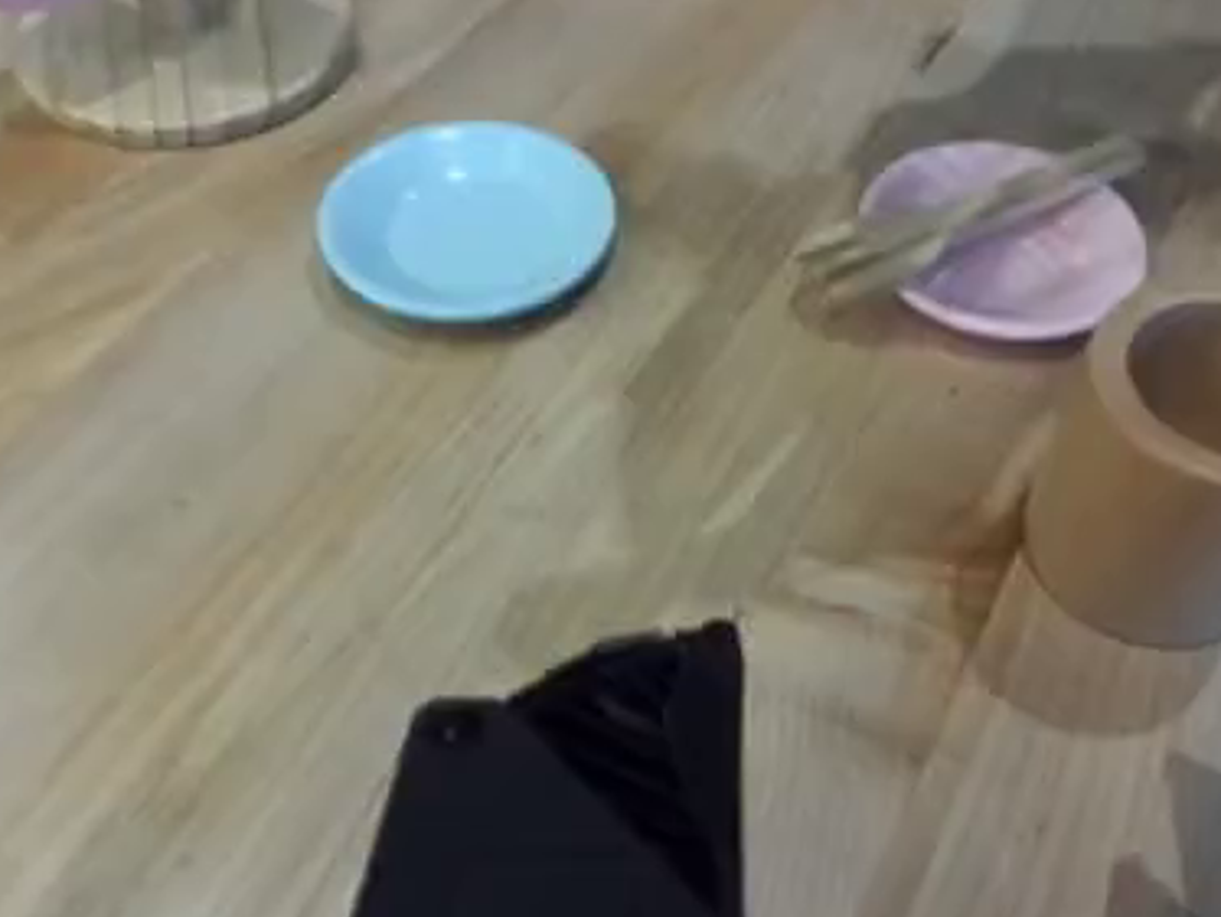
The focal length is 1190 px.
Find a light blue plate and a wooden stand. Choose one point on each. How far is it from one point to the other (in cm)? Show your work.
Light blue plate: at (468, 217), depth ≈ 33.3 cm
Wooden stand: at (184, 44), depth ≈ 36.4 cm
Difference in the image plane ≈ 11.3 cm
Depth difference = 36.4 - 33.3 = 3.1 cm
Straight-line distance = sqrt(difference in the image plane^2 + depth difference^2) = sqrt(11.3^2 + 3.1^2) = 11.7 cm
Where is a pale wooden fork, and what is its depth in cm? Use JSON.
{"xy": [967, 207], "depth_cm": 32.4}
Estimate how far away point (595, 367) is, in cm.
30.8
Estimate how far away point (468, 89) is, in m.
0.372
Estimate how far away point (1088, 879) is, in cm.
23.5
